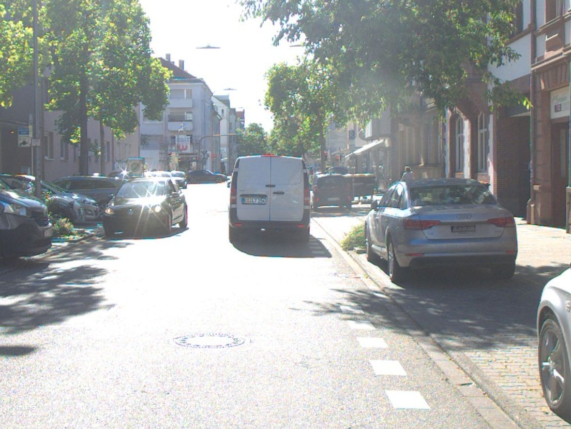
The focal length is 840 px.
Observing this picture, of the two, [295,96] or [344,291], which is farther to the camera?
[295,96]

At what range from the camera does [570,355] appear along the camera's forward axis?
18.3 feet

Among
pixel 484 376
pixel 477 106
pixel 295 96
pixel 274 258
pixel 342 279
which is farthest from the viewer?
pixel 295 96

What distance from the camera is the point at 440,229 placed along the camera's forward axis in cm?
1167

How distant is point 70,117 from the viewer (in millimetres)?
40129

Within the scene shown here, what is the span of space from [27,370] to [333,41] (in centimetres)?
1087

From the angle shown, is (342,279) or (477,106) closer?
(342,279)

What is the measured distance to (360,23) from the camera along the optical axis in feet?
51.7

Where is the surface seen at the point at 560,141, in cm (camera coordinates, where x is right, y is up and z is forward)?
(734, 186, 2260)

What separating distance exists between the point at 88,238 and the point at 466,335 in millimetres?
13891

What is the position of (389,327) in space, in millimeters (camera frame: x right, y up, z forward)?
(1072, -1113, 8758)

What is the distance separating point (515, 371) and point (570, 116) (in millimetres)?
15532

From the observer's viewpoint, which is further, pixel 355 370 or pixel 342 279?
pixel 342 279

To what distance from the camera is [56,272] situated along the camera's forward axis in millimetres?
13541

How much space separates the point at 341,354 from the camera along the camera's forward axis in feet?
24.1

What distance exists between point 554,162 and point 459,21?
640 centimetres

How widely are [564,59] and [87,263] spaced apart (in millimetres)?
12950

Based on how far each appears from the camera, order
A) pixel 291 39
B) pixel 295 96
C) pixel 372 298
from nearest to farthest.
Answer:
pixel 372 298 < pixel 291 39 < pixel 295 96

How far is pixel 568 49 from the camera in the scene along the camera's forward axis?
20.3 meters

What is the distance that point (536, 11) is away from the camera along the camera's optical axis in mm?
22964

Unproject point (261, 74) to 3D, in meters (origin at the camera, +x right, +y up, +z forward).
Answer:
(-1.18, 6.69, 41.70)

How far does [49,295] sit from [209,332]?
3.64m

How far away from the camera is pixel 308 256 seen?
51.8 ft
